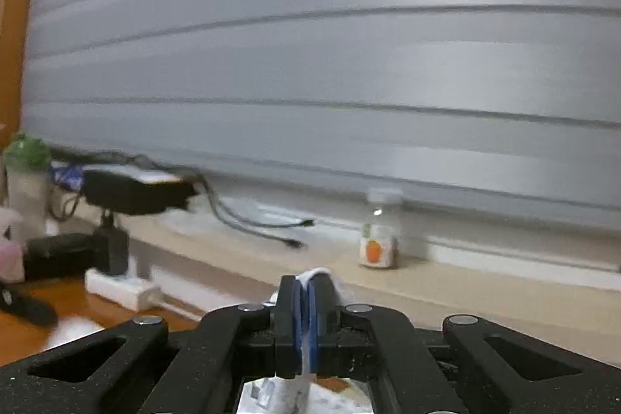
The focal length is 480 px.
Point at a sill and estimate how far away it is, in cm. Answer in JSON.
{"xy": [604, 325], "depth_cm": 34.5}
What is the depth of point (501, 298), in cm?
42.3
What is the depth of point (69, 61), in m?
0.954
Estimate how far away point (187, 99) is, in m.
0.742
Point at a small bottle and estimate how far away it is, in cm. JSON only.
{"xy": [381, 236], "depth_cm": 50.8}
